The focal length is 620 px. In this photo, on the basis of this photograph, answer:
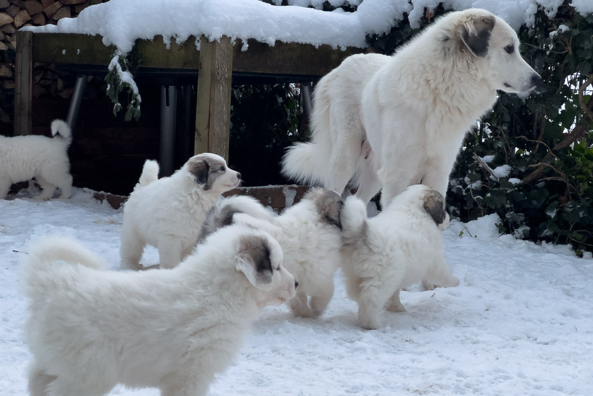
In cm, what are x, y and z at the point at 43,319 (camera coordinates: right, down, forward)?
(-80, 38, 197)

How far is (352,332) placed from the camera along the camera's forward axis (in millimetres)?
3330

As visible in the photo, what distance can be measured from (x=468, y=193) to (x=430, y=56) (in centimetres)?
248

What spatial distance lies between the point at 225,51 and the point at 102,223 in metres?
1.92

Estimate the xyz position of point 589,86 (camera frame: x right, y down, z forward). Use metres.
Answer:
(2.76, -1.05, 5.88)

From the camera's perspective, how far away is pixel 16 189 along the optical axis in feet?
25.2

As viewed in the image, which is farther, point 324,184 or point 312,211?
point 324,184

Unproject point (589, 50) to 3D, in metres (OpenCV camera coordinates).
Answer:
(2.43, -1.22, 5.17)

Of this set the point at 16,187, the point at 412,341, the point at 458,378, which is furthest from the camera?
the point at 16,187

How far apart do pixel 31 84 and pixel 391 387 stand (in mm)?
6369

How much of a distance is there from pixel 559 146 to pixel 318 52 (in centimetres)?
248

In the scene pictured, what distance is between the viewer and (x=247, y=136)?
9070mm

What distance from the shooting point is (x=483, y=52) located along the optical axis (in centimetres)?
412

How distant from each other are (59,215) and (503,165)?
433cm

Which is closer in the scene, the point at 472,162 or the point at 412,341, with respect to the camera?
the point at 412,341

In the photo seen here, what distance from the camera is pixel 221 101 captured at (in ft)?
18.0

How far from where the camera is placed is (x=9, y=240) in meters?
4.79

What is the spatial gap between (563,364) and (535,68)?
133 inches

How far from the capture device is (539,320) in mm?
3734

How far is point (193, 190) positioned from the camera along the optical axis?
3.88 metres

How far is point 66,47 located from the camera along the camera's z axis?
6.86 m

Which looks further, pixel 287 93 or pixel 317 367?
pixel 287 93

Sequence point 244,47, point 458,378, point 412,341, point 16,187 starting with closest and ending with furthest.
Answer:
point 458,378
point 412,341
point 244,47
point 16,187
